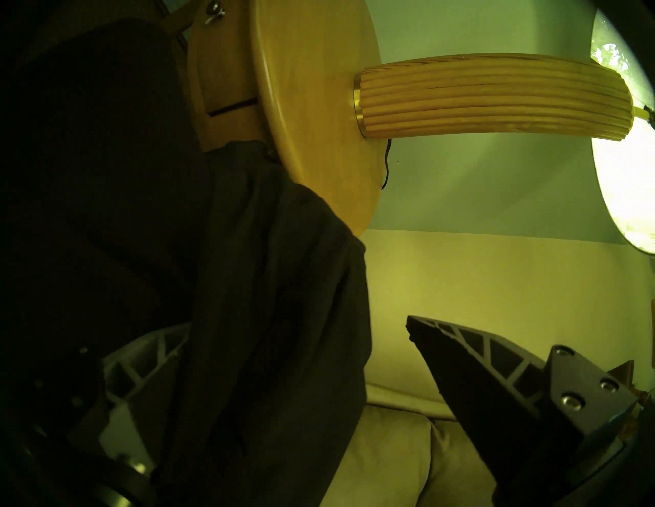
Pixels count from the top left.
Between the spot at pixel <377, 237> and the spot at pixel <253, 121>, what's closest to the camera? The spot at pixel <253, 121>
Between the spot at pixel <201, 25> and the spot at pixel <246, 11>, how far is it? ~6.9 centimeters
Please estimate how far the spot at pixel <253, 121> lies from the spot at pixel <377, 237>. ~108.6 centimeters
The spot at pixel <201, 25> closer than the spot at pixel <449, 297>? Yes
